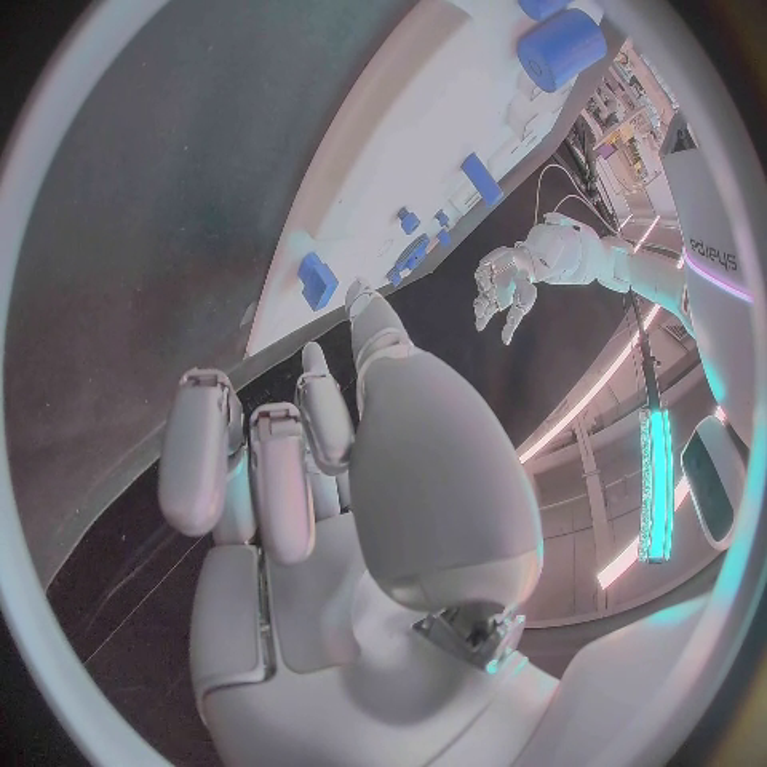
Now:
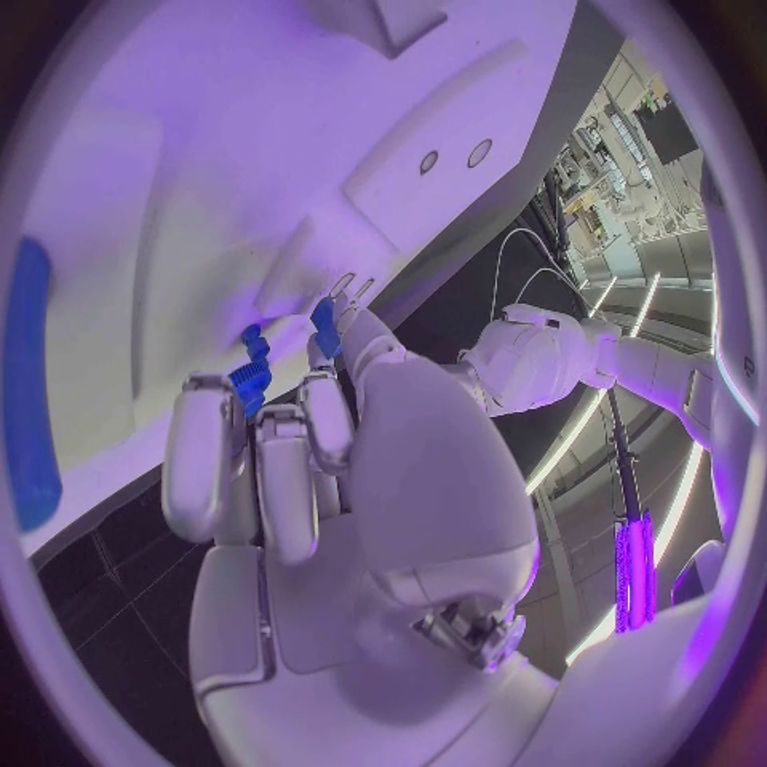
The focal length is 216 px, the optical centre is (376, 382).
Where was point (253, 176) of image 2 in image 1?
[475, 153]
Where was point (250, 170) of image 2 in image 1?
[476, 152]
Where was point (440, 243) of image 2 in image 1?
[502, 177]
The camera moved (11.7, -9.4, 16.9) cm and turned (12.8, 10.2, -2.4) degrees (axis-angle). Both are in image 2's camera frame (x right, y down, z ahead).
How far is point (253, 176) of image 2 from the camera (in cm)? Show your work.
Same point in image 1: (475, 153)
Lens distortion: too large to triangulate
Depth by eye ≈ 5.0 cm
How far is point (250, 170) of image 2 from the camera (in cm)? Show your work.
Same point in image 1: (476, 152)
Lens distortion: too large to triangulate
Depth by eye ≈ 4.7 cm
